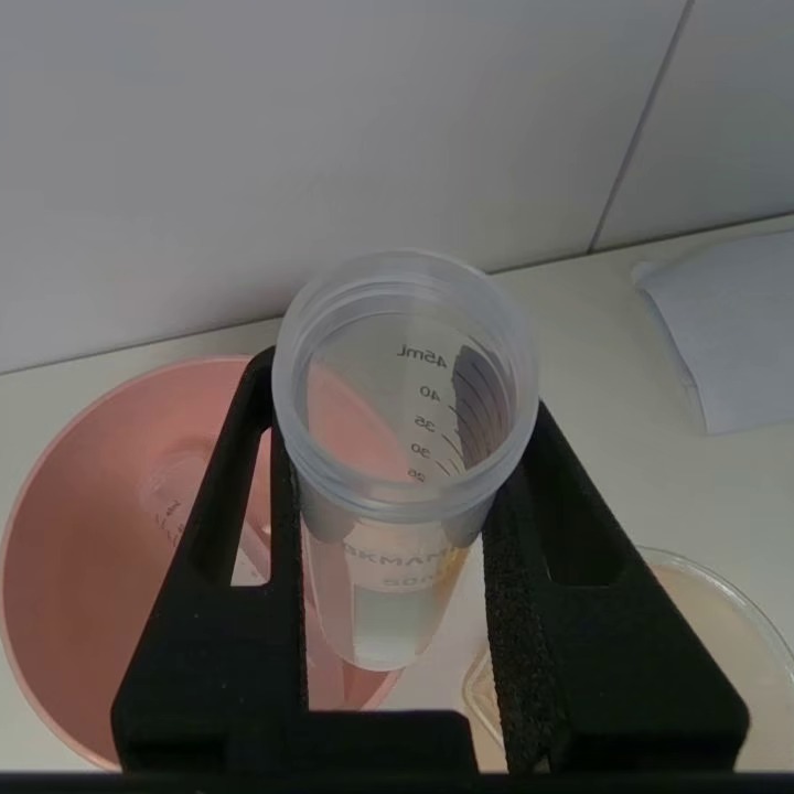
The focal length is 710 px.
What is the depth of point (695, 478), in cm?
32.0
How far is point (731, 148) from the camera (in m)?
0.335
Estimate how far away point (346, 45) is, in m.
0.246
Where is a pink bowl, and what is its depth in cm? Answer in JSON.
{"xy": [84, 560], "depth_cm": 28.0}
